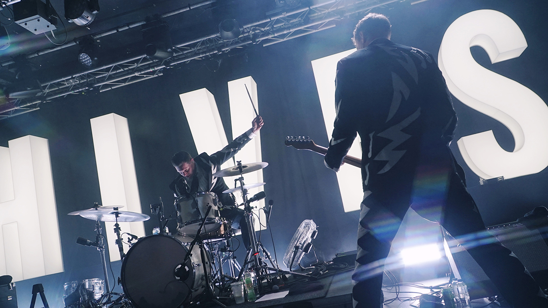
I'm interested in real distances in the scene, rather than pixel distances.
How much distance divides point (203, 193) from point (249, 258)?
955mm

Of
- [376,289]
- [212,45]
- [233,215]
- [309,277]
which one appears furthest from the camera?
[212,45]

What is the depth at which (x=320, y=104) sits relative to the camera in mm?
5824

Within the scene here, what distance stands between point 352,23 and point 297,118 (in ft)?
6.03

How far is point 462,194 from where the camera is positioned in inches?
62.5

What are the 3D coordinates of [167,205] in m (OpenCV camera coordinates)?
(-1.92, 0.94, 6.19)

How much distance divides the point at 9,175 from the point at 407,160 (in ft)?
25.9

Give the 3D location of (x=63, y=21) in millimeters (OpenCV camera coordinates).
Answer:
(-3559, -2245, 5766)

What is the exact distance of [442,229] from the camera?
3170 mm

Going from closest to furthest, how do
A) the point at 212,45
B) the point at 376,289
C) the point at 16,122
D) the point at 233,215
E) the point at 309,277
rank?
the point at 376,289 → the point at 309,277 → the point at 233,215 → the point at 212,45 → the point at 16,122

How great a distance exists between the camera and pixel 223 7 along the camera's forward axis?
533 cm

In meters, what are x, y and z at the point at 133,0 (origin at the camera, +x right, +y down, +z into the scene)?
(-2.25, -2.47, 5.48)

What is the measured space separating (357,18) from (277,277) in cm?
419

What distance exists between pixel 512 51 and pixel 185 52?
17.0 feet

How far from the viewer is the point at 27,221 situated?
6445mm

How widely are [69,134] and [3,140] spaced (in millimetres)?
1554

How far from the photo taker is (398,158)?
163cm

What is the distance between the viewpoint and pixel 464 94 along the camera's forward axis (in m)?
5.15

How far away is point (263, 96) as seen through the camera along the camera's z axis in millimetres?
6160

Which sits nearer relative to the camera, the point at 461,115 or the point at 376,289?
the point at 376,289

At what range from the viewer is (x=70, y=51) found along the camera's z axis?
650 centimetres

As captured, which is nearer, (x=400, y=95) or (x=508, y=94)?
(x=400, y=95)

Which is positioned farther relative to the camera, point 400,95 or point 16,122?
point 16,122
